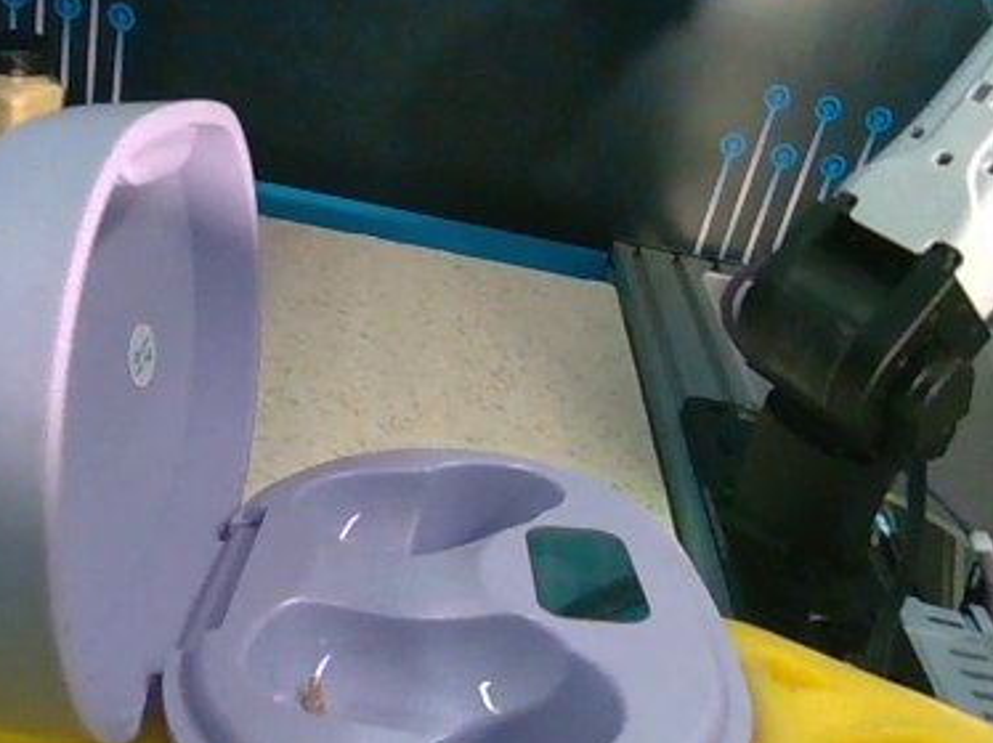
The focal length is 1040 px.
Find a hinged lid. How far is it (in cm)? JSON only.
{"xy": [9, 471], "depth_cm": 4.8}
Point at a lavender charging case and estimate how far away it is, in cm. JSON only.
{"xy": [439, 675], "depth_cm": 7.0}
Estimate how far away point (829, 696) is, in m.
0.072
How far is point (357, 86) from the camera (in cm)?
71.1
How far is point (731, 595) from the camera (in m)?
0.428
